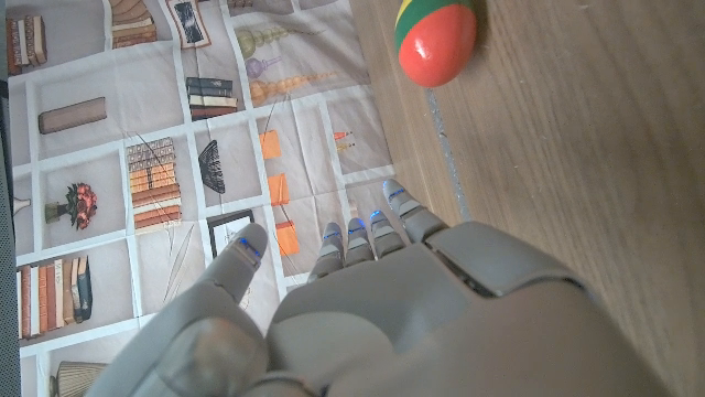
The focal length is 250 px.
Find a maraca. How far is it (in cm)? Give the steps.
Position in the image: (436, 22)
Edge pixels: (396, 43), (474, 43)
Size in pixels = 474 - 396 = 78 px
True size ≈ 5.2 cm
Distance from the camera = focal length * true size / size in pixels = 250 * 5.2 / 78 = 16.7 cm
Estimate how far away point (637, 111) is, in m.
0.101
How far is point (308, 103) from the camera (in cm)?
53.9
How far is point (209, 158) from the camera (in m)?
0.529
